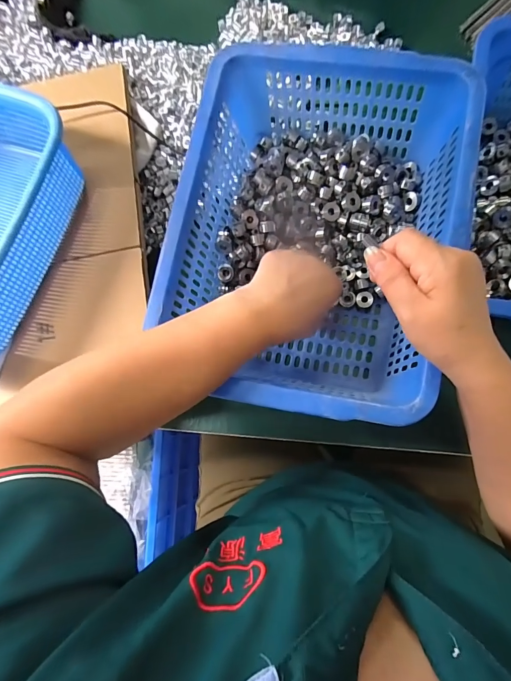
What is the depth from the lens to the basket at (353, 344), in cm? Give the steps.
Opposite edges: (356, 47), (281, 410)
True size across the view ≈ 39.9 cm
Apparent size = √((356 − 281)² + (410 − 47)²) = 371 px
Focal length ≈ 350 px
Depth = focal length × true size ÷ apparent size = 350 × 39.9 ÷ 371 = 37.6 cm
